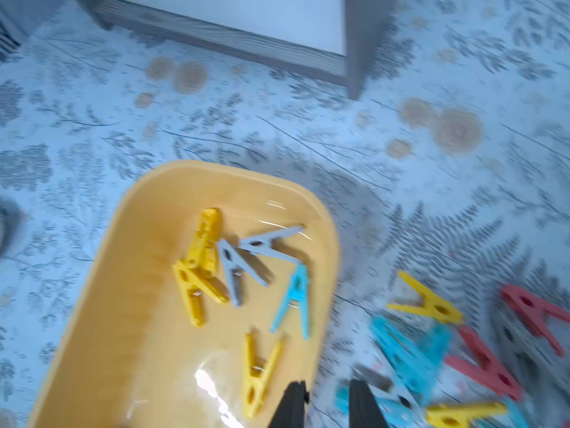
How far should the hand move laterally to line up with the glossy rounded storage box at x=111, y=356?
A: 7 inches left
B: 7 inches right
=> A
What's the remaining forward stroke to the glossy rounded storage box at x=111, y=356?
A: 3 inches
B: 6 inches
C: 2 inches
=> A
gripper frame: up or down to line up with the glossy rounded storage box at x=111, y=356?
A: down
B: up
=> A
